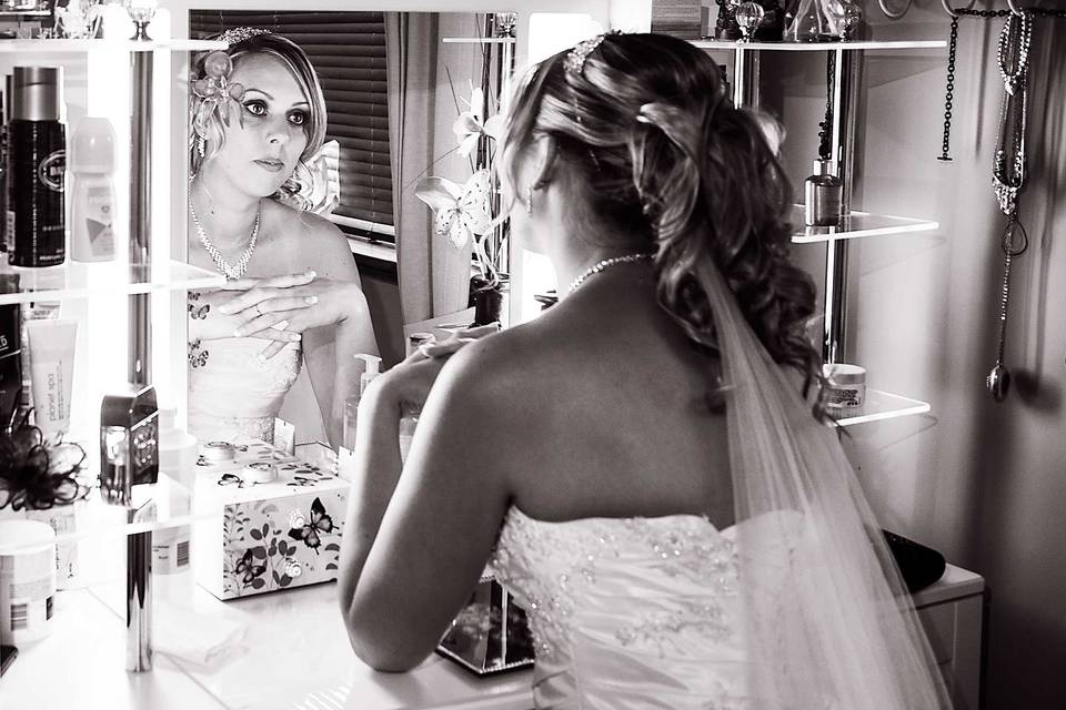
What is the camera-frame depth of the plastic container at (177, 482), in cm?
168.9
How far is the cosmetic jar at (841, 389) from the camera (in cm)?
241.8
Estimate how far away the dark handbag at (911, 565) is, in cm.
218.6
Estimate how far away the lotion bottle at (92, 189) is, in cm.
153.8
